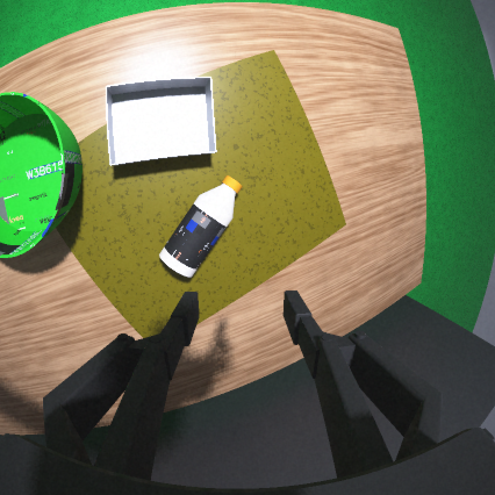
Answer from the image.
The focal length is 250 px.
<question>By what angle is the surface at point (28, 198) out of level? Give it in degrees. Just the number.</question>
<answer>0</answer>
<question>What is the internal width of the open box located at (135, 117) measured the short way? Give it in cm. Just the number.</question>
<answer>11.1</answer>
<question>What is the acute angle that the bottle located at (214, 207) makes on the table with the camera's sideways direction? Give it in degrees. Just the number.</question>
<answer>52</answer>
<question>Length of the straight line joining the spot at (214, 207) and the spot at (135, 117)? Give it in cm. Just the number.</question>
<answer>18.6</answer>
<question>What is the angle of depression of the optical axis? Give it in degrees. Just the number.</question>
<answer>63</answer>
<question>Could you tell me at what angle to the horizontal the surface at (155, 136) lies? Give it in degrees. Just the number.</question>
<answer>0</answer>
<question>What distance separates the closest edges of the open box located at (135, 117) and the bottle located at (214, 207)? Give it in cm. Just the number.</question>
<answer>3.9</answer>
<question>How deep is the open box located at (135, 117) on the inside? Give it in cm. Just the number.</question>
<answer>4.2</answer>
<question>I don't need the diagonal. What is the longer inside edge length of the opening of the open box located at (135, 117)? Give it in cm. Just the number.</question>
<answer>14.7</answer>
